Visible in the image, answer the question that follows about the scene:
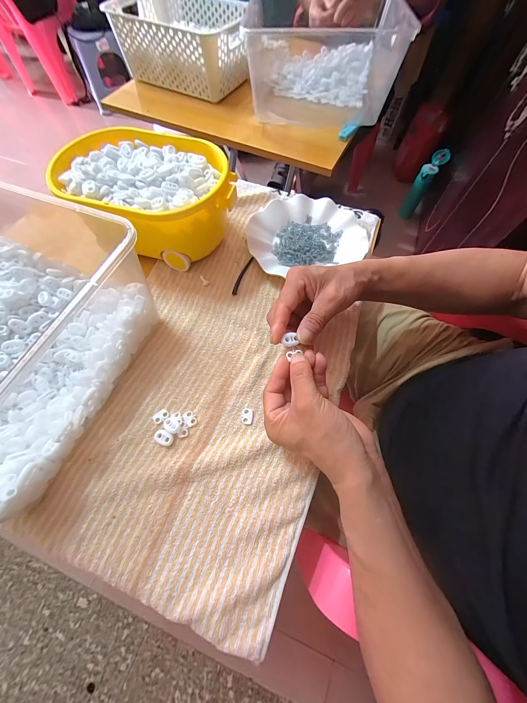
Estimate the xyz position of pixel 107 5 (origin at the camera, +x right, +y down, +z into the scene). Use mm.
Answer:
(-344, -767, 551)

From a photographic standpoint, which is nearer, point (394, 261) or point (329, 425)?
point (329, 425)

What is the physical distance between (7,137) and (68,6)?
2.493ft

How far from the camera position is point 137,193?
327mm

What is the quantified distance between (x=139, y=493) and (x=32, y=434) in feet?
0.416

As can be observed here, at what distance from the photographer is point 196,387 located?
31.7 centimetres

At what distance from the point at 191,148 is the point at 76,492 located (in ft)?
1.539

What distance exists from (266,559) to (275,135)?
2.469 ft

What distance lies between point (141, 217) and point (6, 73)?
8.716 feet

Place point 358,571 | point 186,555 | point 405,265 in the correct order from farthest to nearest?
point 405,265, point 186,555, point 358,571

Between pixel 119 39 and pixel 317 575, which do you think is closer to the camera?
pixel 317 575

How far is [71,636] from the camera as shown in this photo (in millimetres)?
595

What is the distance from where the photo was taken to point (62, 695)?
1.820 ft

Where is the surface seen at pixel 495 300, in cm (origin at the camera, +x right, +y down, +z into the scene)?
(30.1, -6.7, 32.3)

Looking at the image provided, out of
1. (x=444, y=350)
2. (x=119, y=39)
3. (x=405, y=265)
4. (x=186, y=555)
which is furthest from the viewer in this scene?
(x=119, y=39)

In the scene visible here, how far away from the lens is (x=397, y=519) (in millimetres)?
210

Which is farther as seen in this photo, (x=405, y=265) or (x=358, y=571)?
(x=405, y=265)

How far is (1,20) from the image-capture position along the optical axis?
1298 mm

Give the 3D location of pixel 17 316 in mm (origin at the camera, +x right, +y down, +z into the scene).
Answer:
(-305, -43, 308)

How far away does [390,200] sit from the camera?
1244mm

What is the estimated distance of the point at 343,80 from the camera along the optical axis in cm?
60.0

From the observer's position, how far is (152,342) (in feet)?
1.122

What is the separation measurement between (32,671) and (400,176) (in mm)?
2524
